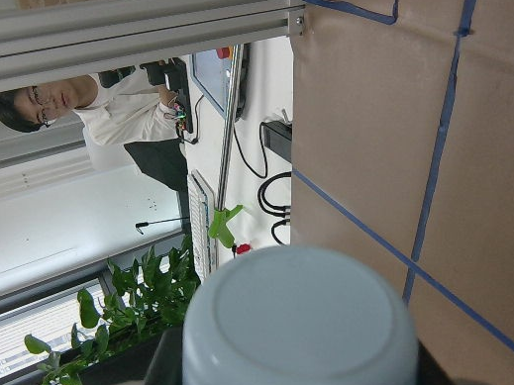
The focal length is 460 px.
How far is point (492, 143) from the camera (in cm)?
37.4
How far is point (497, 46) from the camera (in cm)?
34.6
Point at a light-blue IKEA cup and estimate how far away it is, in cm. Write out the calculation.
Position in the image: (298, 335)
Edge pixels: (184, 333), (414, 333)
Size in pixels = 414 - 184 = 230 px
Actual size ≈ 5.5 cm
Distance from the camera = focal length × actual size / size in pixels = 460 × 5.5 / 230 = 11.0 cm
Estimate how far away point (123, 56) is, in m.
0.448
